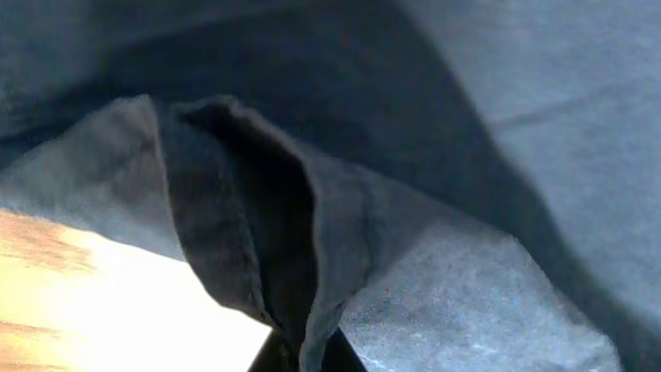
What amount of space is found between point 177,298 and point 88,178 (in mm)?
50

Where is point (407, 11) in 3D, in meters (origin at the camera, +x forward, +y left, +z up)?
(0.117, -0.020, 0.046)

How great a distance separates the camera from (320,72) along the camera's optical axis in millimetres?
119

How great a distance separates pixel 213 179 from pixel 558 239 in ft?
0.407

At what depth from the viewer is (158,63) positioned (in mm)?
107

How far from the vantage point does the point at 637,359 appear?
7.78 inches

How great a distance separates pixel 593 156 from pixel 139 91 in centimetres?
14.5

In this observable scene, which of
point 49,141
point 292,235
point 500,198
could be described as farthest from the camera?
point 500,198

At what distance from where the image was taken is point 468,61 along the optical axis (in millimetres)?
128

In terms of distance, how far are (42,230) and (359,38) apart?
0.102 m

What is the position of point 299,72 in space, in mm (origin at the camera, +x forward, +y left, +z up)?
(117, 8, 30)

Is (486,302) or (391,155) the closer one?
(391,155)

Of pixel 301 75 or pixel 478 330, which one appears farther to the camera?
pixel 478 330

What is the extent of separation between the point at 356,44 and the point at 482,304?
0.327 ft

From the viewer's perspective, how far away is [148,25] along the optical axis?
0.103 metres

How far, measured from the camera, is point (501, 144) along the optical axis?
0.467 ft

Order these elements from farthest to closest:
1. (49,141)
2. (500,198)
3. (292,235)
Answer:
(500,198), (292,235), (49,141)

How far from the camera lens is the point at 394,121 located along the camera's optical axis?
13.0 centimetres

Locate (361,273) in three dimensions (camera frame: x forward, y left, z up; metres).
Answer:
(0.140, -0.010, -0.028)

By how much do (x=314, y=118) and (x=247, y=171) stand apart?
24mm

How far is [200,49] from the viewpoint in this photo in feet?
0.356

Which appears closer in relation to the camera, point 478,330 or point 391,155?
point 391,155

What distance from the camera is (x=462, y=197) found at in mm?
147
